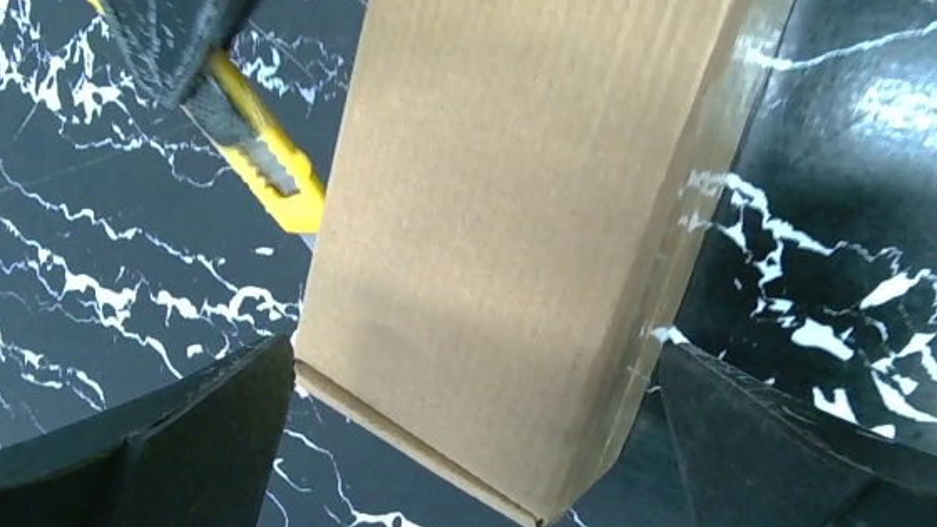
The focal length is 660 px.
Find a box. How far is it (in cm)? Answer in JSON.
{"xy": [574, 19], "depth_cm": 14.0}
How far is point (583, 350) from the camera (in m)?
0.148
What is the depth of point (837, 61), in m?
0.162
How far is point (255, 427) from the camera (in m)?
0.125
